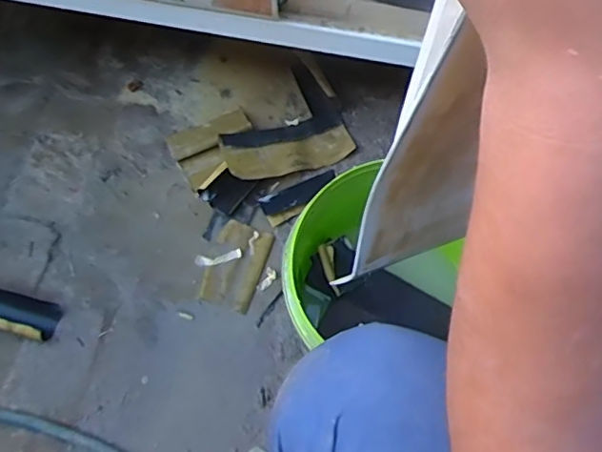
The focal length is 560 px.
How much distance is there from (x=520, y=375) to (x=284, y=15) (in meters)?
0.583

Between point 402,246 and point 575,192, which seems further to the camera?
point 402,246

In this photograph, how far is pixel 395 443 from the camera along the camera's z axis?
0.336m

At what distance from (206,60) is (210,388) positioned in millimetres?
584

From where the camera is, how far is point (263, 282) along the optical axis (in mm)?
873

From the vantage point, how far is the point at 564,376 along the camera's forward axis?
0.220 meters

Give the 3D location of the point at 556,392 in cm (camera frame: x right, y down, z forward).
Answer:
(10.3, 6.7, 22.5)

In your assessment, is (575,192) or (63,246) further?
(63,246)

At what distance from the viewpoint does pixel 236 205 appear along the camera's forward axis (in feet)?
3.026

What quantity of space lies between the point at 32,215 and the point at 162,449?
437 millimetres

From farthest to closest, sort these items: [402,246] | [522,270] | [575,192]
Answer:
[402,246]
[522,270]
[575,192]

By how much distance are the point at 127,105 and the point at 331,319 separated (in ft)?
1.788

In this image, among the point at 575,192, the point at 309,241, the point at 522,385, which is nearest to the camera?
the point at 575,192

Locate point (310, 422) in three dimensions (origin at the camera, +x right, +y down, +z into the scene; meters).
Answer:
(0.006, 0.127, 0.359)

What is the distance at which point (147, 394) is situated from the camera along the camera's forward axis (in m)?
0.785

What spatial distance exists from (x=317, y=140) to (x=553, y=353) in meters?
0.791

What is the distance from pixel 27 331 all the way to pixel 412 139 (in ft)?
2.219

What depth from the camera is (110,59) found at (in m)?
1.020

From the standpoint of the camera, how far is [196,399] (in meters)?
0.798

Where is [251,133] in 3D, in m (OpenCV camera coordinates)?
(-0.085, -0.159, 0.962)

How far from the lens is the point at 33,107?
3.159 feet

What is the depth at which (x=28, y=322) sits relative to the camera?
0.802 m

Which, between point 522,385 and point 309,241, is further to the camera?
point 309,241
